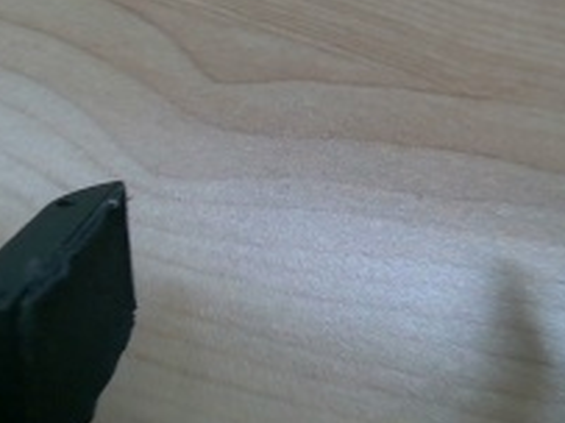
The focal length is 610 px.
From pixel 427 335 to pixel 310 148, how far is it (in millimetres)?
45

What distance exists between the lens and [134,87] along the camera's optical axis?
0.134 meters

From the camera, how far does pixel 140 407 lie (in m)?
0.113

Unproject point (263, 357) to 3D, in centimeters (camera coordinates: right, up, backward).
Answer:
(-0.3, -2.7, -11.5)

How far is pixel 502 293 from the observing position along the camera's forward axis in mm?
117

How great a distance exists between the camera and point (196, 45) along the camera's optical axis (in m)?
0.137

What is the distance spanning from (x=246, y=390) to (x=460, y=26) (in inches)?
3.64

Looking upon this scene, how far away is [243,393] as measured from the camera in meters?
0.113

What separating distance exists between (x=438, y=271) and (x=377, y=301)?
0.045ft

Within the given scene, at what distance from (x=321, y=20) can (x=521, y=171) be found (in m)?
0.056

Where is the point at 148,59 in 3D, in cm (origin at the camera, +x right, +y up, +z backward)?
(-3.0, 3.4, -13.7)

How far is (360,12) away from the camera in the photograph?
0.139 metres

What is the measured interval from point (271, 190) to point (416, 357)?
0.142 ft

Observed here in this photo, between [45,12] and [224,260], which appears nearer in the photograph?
[224,260]

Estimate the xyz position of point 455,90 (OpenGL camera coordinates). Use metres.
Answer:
(0.038, 0.027, -0.131)

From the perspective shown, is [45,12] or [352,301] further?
[45,12]

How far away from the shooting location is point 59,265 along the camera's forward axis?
7.2 centimetres

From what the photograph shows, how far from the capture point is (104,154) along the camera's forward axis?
129mm

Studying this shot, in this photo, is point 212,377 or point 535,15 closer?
point 212,377

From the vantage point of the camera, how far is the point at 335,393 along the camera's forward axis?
11.2cm

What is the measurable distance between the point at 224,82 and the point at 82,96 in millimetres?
32
